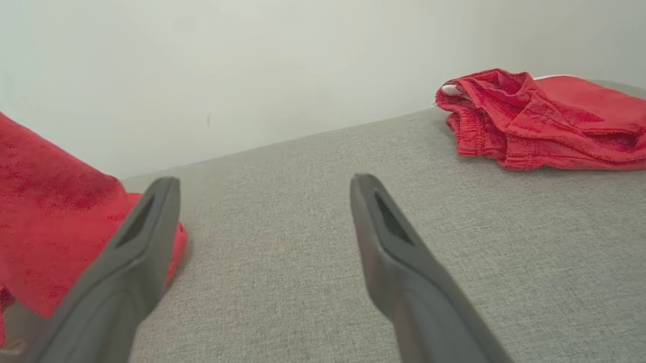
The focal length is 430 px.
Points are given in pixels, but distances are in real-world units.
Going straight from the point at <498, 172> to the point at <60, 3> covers 0.580 metres.
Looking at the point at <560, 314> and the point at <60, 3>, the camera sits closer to the point at <560, 314>.
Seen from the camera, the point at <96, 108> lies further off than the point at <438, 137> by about 0.193 metres.
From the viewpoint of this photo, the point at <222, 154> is 0.655 metres away.
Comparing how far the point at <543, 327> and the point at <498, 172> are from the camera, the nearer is the point at <543, 327>.
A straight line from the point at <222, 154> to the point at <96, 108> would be 0.199 metres long.
